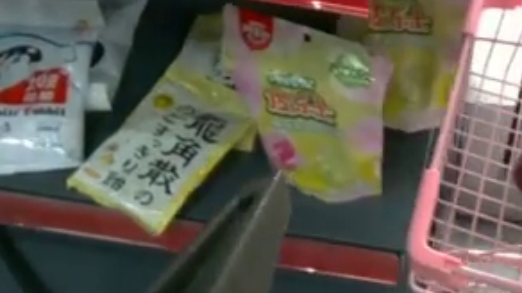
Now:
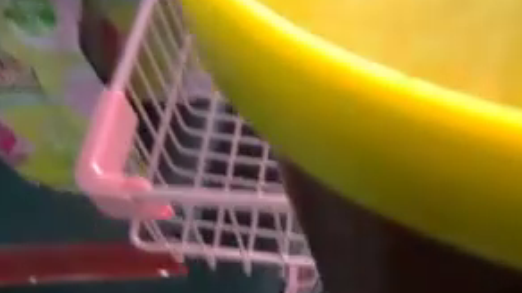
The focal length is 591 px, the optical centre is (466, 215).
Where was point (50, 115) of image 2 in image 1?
[331, 143]
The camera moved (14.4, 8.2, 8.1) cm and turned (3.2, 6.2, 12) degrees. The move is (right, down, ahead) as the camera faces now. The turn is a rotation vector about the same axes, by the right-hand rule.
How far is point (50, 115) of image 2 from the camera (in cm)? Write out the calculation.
Same point in image 1: (331, 143)
Lens distortion: small
With the camera's turn undone = (331, 143) rotated by (-3.2, -6.2, -12) degrees = (254, 212)
Parallax in x = 254 - 50 = 204 px
Pixels from centre = 254 - 466 = -212 px
Depth = (focal length · move right - pixels from centre · move ahead) / parallax = (591 · 14.4 - (-212) · 8.1) / 204 = (8510.4 - (-1717.2)) / 204 = 10227.6 / 204 = 50.1 cm
